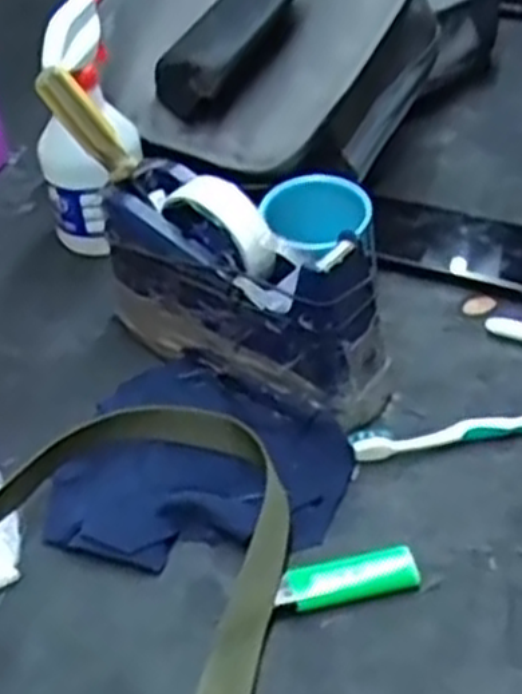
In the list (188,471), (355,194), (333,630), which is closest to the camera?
(333,630)

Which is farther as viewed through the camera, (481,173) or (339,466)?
(481,173)

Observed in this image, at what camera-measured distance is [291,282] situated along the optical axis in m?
0.58

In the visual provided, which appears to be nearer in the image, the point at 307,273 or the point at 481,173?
the point at 307,273

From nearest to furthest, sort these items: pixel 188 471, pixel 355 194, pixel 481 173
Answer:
pixel 188 471, pixel 355 194, pixel 481 173

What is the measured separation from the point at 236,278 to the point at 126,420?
0.11m

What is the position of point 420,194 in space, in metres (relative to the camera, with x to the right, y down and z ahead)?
(0.134, -0.128, 0.830)

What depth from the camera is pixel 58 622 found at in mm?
538

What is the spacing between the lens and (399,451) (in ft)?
1.98

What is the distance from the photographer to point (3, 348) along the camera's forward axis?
71.5cm

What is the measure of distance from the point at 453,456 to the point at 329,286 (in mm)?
129

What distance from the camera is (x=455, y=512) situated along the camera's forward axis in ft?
1.89

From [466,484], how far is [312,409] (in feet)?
0.32

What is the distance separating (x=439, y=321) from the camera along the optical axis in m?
0.70

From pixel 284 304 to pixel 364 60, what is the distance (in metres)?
0.23

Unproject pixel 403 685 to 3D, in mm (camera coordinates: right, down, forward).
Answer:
(69, 164, 500)

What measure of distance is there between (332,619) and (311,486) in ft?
0.28

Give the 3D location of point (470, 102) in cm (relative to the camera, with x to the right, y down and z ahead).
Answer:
(18.9, -22.1, 89.0)

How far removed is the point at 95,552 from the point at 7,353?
20.5cm

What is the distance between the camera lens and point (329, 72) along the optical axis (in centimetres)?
73.1

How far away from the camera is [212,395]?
0.63 metres

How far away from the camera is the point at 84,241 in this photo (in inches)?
30.40

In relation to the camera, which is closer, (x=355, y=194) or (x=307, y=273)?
(x=307, y=273)
